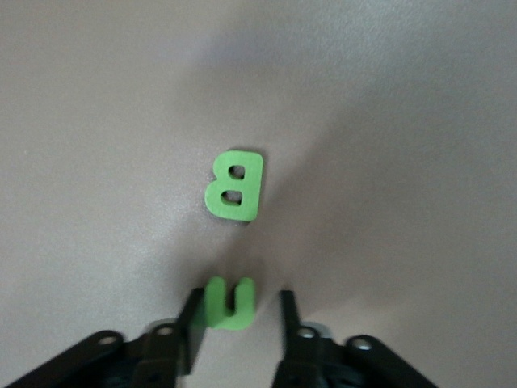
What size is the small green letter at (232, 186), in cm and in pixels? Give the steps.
Physical span ≈ 3.1 cm
Opposite edges: (229, 218), (237, 150)
Span in the image = sqrt((237 - 229)^2 + (218 - 150)^2) = 68 px
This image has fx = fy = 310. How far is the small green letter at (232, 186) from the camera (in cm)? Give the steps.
Distance = focal length * physical span / span in the image = 310 * 3.1 / 68 = 14.1 cm
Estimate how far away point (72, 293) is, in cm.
15.8
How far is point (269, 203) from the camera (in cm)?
14.9
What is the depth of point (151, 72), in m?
0.141
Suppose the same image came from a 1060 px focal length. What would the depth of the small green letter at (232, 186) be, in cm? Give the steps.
Distance = focal length * physical span / span in the image = 1060 * 3.1 / 68 = 48.3 cm
